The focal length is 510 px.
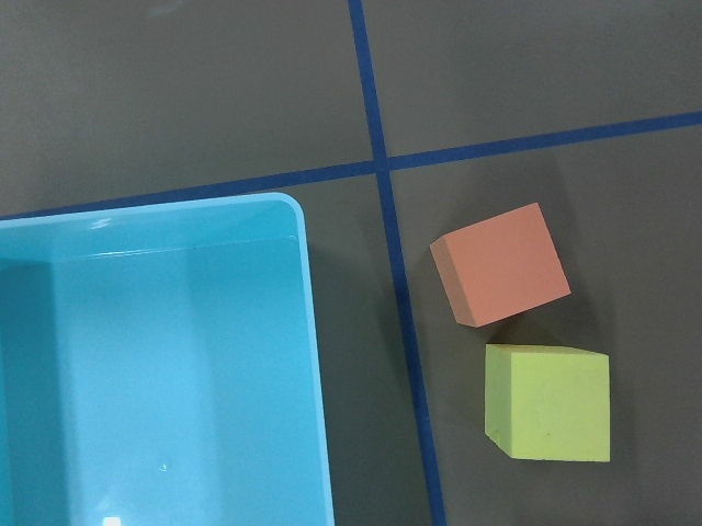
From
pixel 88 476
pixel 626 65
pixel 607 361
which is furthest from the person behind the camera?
pixel 626 65

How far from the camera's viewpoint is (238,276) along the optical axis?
0.368 meters

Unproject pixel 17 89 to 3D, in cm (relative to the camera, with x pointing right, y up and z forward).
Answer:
(-24.9, 13.1, 37.7)

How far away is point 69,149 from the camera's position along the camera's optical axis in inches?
14.75

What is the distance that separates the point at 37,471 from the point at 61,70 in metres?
0.292

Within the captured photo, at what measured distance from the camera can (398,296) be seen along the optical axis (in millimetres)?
370

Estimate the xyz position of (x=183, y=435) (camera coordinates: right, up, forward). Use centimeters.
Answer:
(-11.8, -12.1, 36.0)

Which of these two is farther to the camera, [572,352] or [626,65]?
[626,65]

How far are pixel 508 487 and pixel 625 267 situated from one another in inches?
7.09

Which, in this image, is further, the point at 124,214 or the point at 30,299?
the point at 30,299

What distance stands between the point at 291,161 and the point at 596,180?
22.6 cm

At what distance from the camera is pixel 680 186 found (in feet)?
1.235

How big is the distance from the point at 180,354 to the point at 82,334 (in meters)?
0.072

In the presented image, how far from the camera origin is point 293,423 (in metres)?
0.362

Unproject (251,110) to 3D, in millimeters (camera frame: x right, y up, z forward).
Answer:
(-73, 115, 377)

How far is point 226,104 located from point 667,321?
360 mm

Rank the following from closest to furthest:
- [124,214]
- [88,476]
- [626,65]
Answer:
[124,214], [88,476], [626,65]

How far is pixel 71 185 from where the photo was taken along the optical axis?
37.3 cm

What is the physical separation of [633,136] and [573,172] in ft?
0.176

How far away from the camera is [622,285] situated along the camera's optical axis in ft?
1.218

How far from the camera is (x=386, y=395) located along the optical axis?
36.5cm

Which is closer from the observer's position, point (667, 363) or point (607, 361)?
point (607, 361)

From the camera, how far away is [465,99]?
37.9 centimetres
